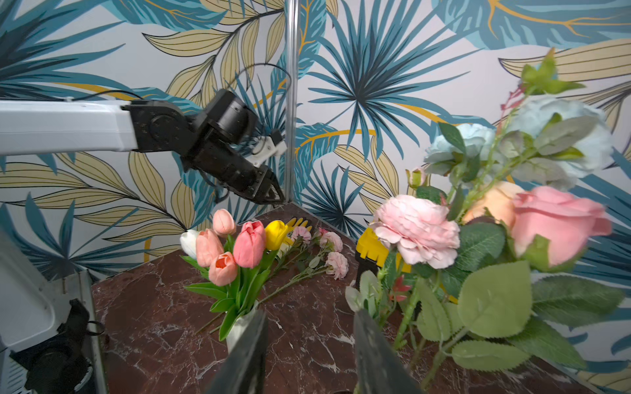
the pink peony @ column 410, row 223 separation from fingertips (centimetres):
14
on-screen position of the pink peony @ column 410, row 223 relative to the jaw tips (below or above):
above
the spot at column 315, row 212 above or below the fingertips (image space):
above
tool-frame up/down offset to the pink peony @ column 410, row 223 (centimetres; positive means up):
-2
